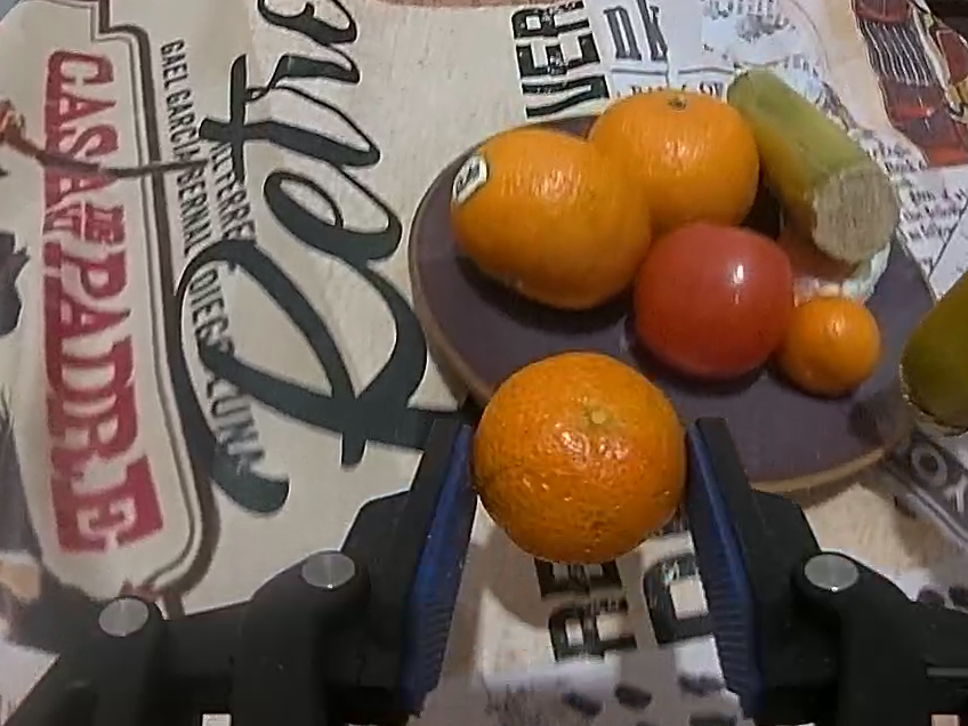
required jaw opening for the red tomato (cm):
4.8
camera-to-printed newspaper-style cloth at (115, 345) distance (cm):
20.5
